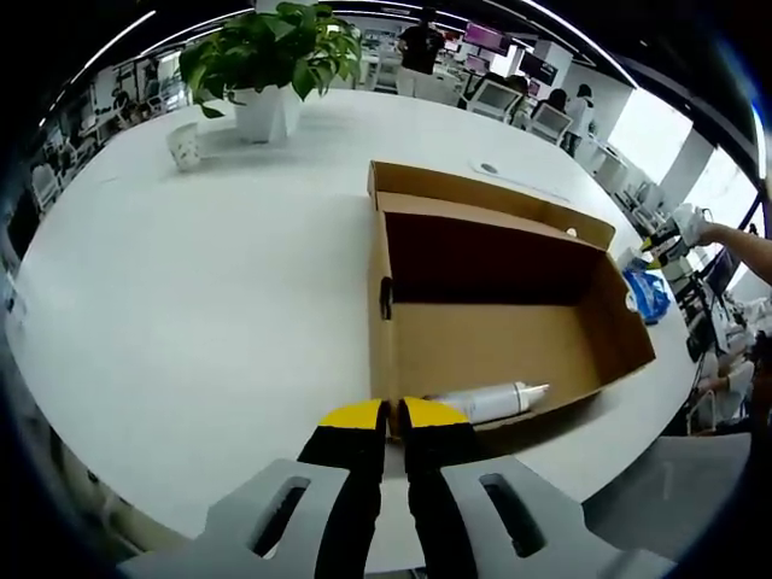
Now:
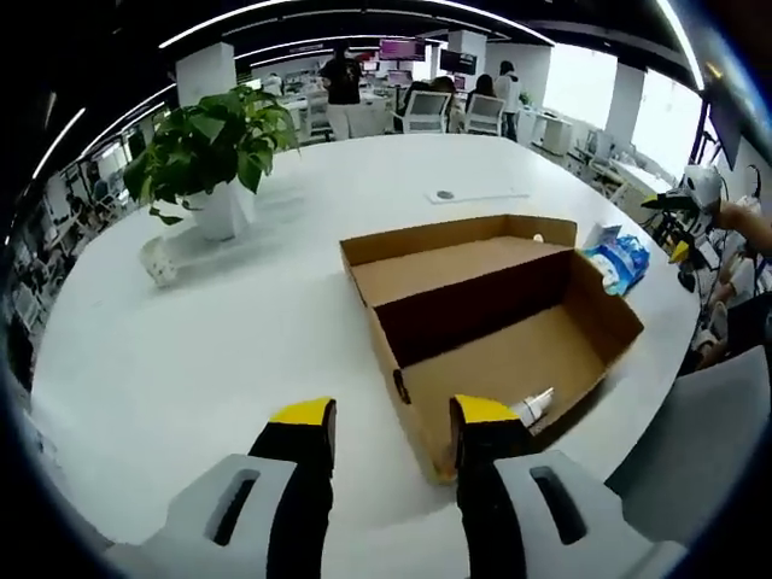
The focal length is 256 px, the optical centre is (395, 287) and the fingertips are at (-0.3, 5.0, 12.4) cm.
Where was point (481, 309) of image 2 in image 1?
[497, 270]
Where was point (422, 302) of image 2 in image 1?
[437, 227]
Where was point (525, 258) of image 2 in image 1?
[555, 235]
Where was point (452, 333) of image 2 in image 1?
[458, 284]
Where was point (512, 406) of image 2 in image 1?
[498, 387]
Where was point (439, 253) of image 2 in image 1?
[470, 208]
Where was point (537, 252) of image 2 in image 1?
[569, 238]
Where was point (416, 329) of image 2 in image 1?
[422, 260]
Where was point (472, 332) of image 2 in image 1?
[479, 293]
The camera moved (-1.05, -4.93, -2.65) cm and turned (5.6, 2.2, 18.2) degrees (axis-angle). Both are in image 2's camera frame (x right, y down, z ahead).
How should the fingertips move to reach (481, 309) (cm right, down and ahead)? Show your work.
Match in image 1: (497, 270)
Lens distortion: too large to triangulate
Depth by eye ≈ 28.1 cm
Right of the camera ≈ 10.0 cm
Down from the camera ≈ 2.5 cm
From the fingertips = (right, down, depth) - fingertips = (10.0, 2.5, 28.1) - (-0.3, 5.0, 12.4) = (10.3, -2.5, 15.7) cm
Is that point where the fingertips would close? no
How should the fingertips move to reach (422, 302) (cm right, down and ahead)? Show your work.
Match in image 1: (437, 227)
Lens distortion: small
Without the rotation = (437, 227) rotated by (-5.6, -2.2, -18.2) degrees = (410, 244)
Parallax in y = 244 - 302 = -58 px
Pixels from centre = 244 - 287 = -43 px
Depth = (focal length · move down - pixels from centre · move ahead) / parallax = (256 · (-4.93) - (-43) · (-2.65)) / (-58) = (-1262.08 - 113.95) / (-58) = -1376.03 / (-58) = 23.7 cm
Right of the camera = (x - centre x) · depth / focal length = (422 - 395) · 23.7 / 256 = 2.5 cm
Down from the camera = (y - centre y) · depth / focal length = (302 - 287) · 23.7 / 256 = 1.4 cm
From the fingertips = (right, down, depth) - fingertips = (2.5, 1.4, 23.7) - (-0.3, 5.0, 12.4) = (2.8, -3.6, 11.3) cm
Is that point where the fingertips would close? no
